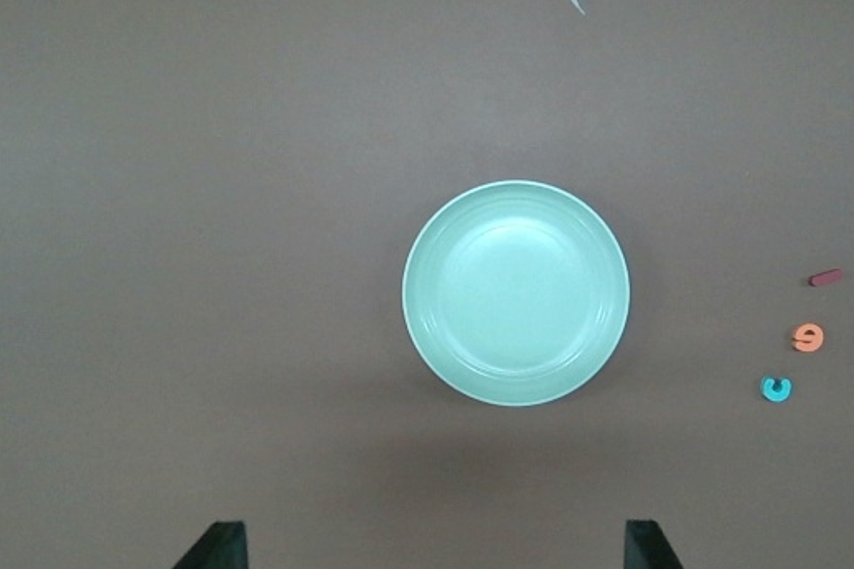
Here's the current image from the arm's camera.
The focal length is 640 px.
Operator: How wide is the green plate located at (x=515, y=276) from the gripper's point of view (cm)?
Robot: 19.6
